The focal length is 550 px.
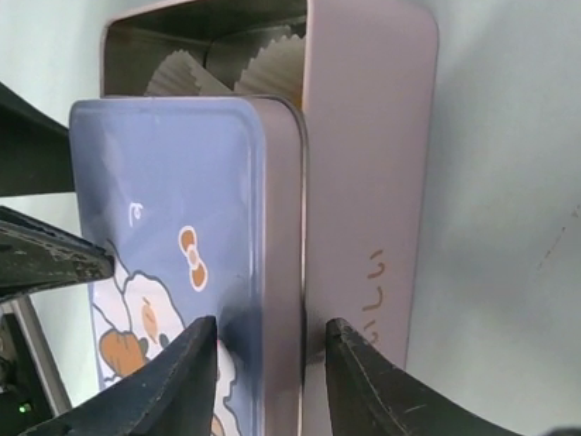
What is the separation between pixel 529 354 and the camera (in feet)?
0.485

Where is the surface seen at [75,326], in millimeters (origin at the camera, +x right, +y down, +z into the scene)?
(-158, 80, 394)

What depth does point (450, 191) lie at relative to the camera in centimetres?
16.5

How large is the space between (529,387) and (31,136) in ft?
0.659

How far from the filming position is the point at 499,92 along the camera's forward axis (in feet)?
0.501

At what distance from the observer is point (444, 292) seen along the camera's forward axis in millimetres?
167

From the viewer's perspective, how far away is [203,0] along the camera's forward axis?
0.173m

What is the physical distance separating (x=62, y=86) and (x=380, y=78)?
296mm

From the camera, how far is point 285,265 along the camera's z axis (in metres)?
0.138

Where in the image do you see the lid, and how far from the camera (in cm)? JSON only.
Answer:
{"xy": [169, 205], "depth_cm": 16.6}

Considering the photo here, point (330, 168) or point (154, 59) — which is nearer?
point (330, 168)

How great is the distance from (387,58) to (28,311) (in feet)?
1.432

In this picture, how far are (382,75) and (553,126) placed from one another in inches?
1.77

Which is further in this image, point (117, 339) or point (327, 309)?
point (117, 339)

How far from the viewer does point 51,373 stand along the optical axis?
1.444 ft

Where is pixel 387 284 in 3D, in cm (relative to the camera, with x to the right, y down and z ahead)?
(2.9, 2.0, 16.5)

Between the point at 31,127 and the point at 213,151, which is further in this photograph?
the point at 31,127

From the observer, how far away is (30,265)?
0.631 feet
